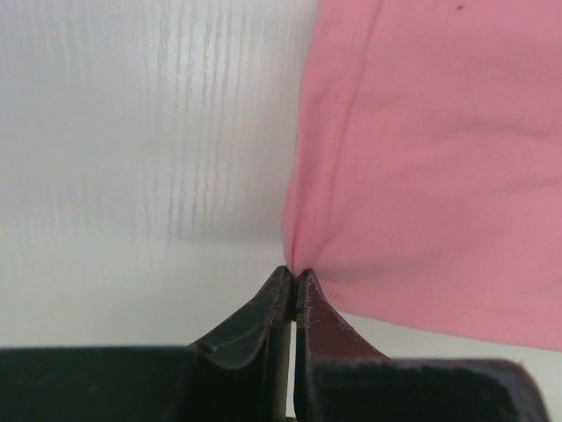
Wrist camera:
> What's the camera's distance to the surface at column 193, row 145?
6.8 inches
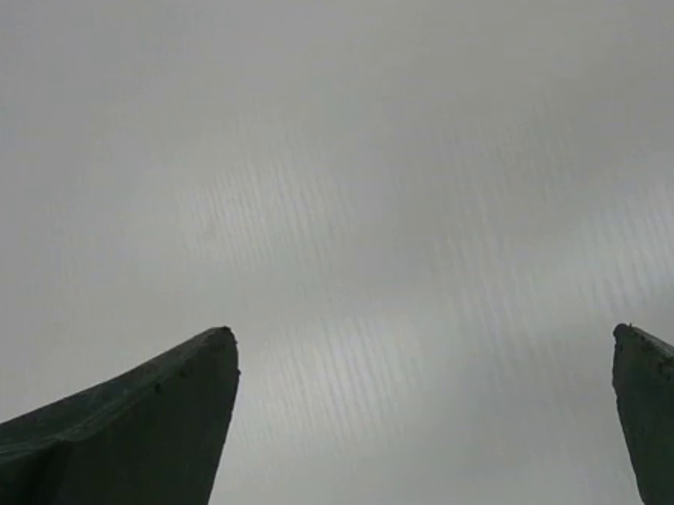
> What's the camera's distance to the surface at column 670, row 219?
9.1 inches
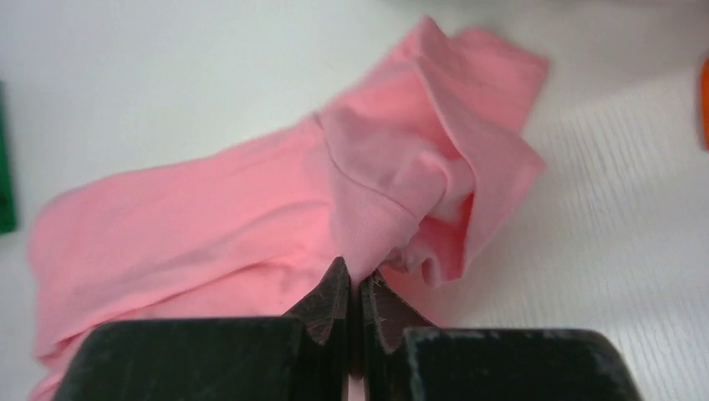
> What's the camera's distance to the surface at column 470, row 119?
7.2 inches
